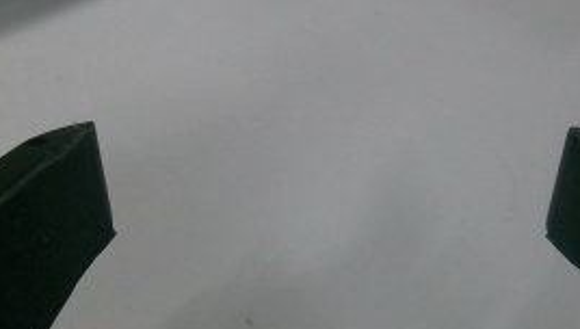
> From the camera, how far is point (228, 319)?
Somewhere near 5.2 inches.
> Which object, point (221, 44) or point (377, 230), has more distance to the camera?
point (221, 44)
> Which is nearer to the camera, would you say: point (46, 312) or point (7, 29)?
Point (46, 312) sits closer.
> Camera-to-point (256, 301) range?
5.4 inches from the camera.
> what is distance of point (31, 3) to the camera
That's 8.1 inches.
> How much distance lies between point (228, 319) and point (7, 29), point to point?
It comes to 6.0 inches.
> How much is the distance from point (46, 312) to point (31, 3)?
approx 7.0 inches
